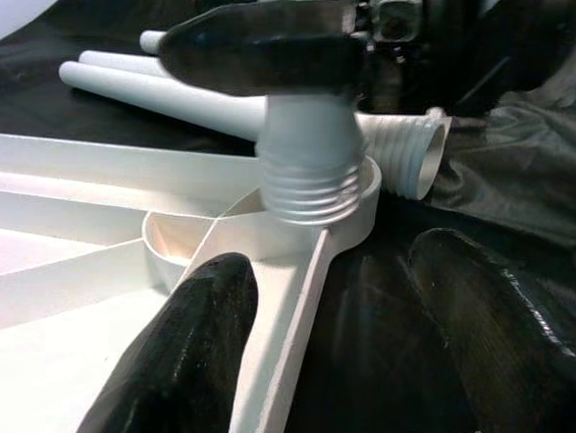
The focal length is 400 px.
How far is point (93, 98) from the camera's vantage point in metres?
0.373

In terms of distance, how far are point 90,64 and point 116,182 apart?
0.683 ft

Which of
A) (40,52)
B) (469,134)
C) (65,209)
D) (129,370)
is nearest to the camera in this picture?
(129,370)

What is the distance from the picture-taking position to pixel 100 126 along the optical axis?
33.2 cm

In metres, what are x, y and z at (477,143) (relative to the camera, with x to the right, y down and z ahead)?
(0.136, -0.052, 0.278)

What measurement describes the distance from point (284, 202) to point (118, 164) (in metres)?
0.127

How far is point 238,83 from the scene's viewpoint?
13.2cm

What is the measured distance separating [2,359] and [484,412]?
0.634 ft

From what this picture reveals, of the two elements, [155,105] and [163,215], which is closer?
[163,215]

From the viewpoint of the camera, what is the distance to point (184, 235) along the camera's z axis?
0.202 metres

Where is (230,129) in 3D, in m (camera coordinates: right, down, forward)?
(-0.042, -0.063, 0.289)

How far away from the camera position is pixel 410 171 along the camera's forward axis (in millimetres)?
226

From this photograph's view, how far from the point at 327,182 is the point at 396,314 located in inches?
2.76

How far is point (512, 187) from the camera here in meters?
0.240

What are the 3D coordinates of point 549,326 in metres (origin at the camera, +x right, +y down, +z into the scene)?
(0.040, 0.017, 0.060)

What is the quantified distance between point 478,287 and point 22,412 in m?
0.177

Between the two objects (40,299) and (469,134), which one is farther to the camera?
(469,134)

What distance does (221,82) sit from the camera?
0.438 ft

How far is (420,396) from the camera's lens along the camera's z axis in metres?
0.156

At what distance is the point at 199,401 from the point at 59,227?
0.201 m

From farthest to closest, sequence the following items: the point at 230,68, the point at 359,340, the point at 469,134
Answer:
the point at 469,134, the point at 359,340, the point at 230,68

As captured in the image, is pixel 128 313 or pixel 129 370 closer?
pixel 129 370

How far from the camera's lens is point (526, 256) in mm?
202
